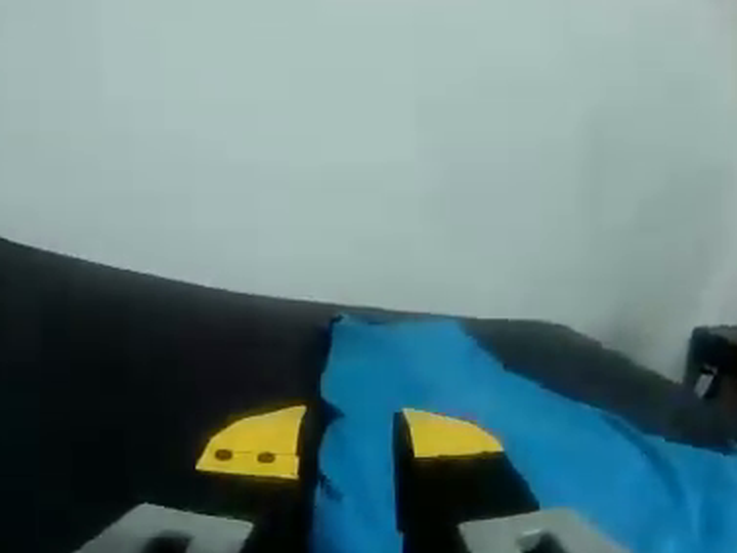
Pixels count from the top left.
direct distance the blue cloth at (x=606, y=469)–the white wall at (x=313, y=49) = 550 millimetres
the white wall at (x=313, y=49) z-depth = 470 millimetres
farther from camera (the blue cloth at (x=606, y=469) vs the spot at pixel (x=685, y=425)) = The spot at pixel (x=685, y=425)
which farther the spot at pixel (x=282, y=221) vs the spot at pixel (x=685, y=241) = The spot at pixel (x=685, y=241)
sensor-to-spot at pixel (x=178, y=385) distance = 279 millimetres
